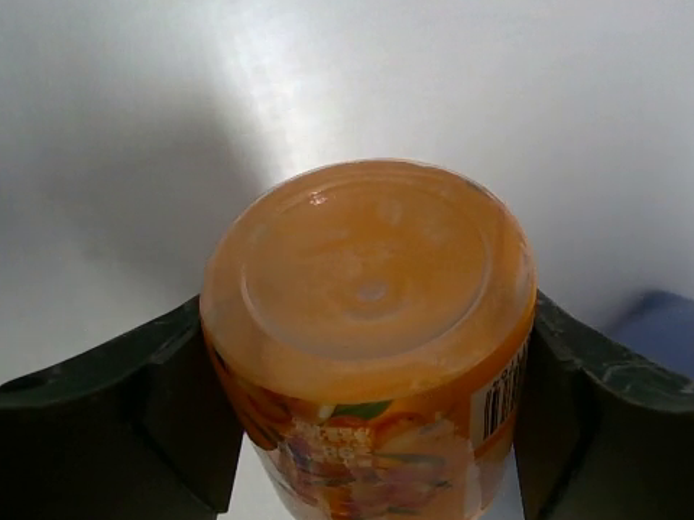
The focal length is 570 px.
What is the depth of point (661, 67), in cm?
32.4
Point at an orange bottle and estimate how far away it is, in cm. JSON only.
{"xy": [370, 331], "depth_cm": 9.5}
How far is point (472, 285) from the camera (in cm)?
10.2
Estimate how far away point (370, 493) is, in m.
0.10
